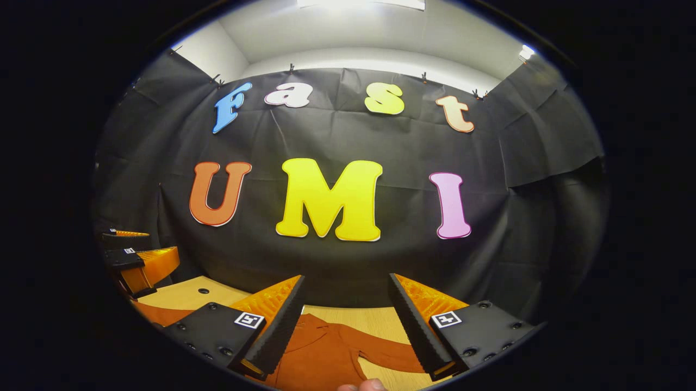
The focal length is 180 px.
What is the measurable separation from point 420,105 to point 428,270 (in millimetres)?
950

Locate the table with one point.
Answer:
(185,290)

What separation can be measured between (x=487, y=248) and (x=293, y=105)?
123.6cm

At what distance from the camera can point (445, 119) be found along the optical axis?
758 millimetres

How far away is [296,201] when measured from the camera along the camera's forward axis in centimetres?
60.4

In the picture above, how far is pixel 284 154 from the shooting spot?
64.2 centimetres

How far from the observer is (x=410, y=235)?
61.1cm

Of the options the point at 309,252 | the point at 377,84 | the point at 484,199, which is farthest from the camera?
the point at 377,84

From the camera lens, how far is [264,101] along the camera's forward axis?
69.1 cm

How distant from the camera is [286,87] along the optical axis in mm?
724

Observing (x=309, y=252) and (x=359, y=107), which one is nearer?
(x=309, y=252)

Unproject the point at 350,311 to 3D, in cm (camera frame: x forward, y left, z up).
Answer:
(57.1, -0.5, -51.3)

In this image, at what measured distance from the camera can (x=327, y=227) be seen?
59.5 cm

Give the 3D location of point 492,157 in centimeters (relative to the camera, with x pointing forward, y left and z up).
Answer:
(68.8, -79.6, 27.1)

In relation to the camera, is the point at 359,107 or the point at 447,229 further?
the point at 359,107

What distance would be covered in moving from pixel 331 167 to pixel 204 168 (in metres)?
0.623

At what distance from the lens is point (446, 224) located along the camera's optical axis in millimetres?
631

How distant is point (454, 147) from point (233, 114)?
46.08 inches
